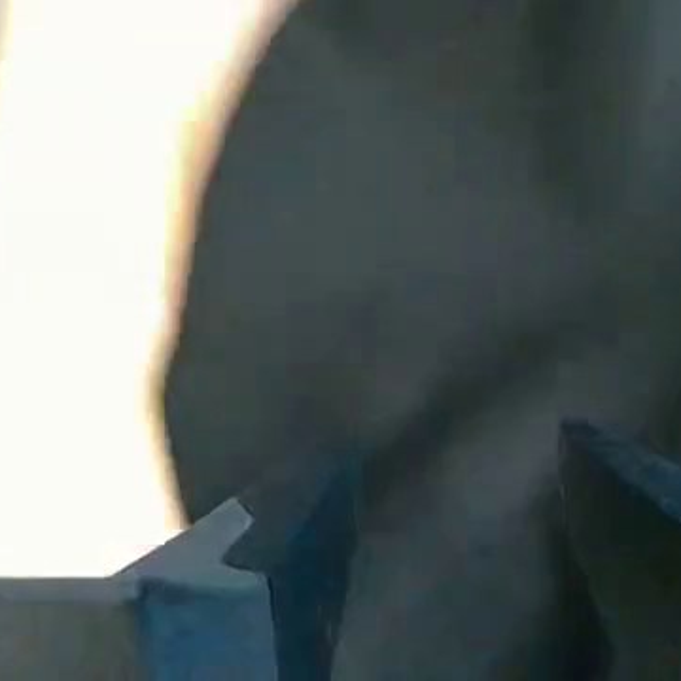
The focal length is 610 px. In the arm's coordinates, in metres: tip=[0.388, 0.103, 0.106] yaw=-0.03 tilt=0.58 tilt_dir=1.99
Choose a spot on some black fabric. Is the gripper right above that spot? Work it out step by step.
Black fabric: at (506, 195)
Going straight down, the gripper lands at: (525, 444)
Gap right in the image ≈ -0.004 m
Gap up in the image ≈ 0.090 m
Image right, in the arm's axes = (cos(yaw), sin(yaw)) = (cos(-0.03), sin(-0.03)) = (1.000, -0.030)
Image up, in the arm's axes = (-sin(yaw), cos(yaw)) = (0.030, 1.000)
Move = gap right × image right + gap up × image up = -0.004 × (1.000, -0.030) + 0.090 × (0.030, 1.000) = (-0.001, 0.090) m
Target = tip + move = (0.388, 0.103) + (-0.001, 0.090) = (0.387, 0.193) m
Distance to move = √((-0.001)² + 0.090²) = 0.090 m
Lined up (within 0.02 m)? 0.090 ≥ 0.02, so no
